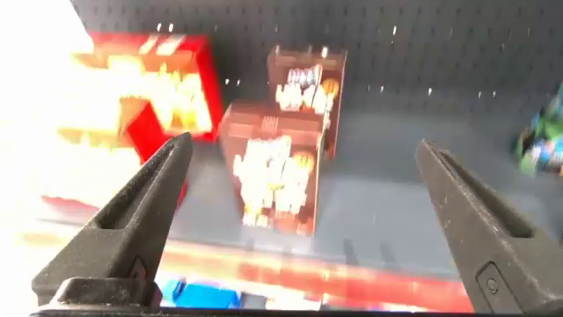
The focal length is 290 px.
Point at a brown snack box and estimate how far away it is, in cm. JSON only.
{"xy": [305, 73], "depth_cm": 34.1}
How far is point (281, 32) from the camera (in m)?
0.42
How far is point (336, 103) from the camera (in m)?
0.36
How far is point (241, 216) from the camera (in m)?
0.36
